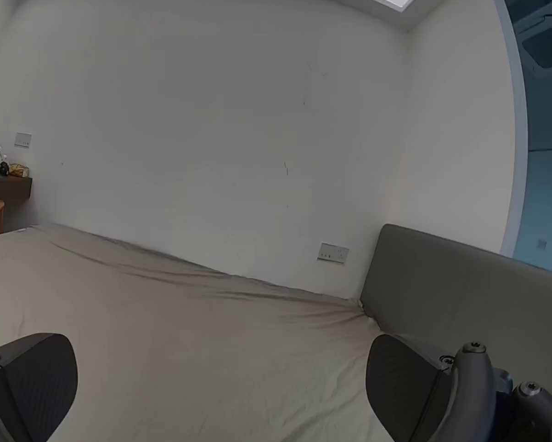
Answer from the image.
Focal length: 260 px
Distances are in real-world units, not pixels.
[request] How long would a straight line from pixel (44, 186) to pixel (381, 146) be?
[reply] approximately 85.8 in
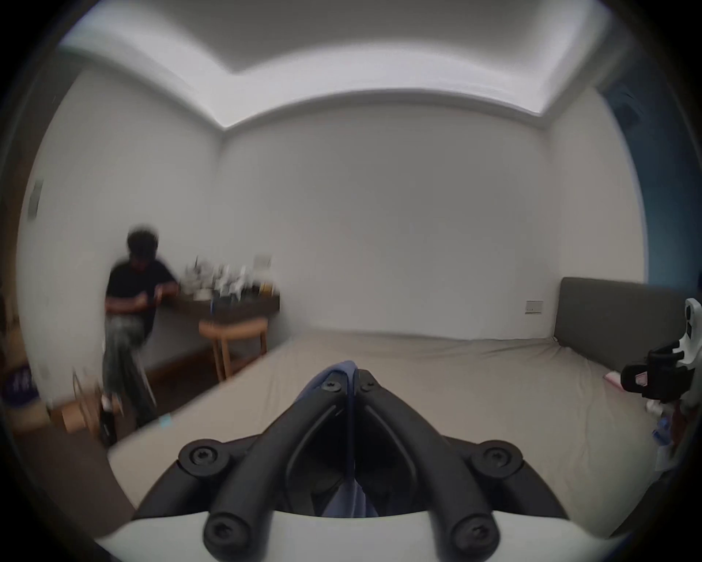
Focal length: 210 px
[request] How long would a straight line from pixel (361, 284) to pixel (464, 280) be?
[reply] approximately 28.7 in
